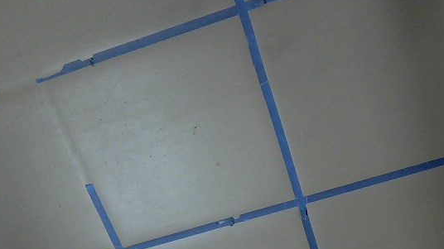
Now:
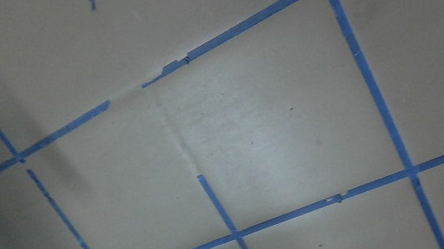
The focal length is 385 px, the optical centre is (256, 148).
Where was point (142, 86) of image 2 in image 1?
[36, 81]
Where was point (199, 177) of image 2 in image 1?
[87, 186]
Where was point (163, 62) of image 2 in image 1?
[65, 59]
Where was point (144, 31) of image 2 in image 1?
[48, 22]
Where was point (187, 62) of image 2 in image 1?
[91, 64]
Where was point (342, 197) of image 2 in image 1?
[234, 220]
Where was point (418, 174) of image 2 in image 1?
[306, 205]
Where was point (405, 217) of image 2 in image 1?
[291, 246]
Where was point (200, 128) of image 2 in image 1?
[95, 134]
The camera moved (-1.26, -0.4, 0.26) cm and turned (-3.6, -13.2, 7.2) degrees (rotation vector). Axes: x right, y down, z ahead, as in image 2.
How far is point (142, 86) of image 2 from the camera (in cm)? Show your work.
Same point in image 1: (36, 81)
Lens distortion: small
Without the rotation = (36, 81) rotated by (3.6, 13.2, -7.2) degrees = (133, 84)
Shift in x = 133 - 142 = -9 px, too small to triangulate
Estimated depth ~ 48.5 cm
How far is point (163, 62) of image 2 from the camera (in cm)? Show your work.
Same point in image 1: (65, 59)
Lens distortion: small
Without the rotation = (65, 59) rotated by (3.6, 13.2, -7.2) degrees = (154, 59)
Shift in x = 154 - 163 = -9 px, too small to triangulate
Estimated depth ~ 46.7 cm
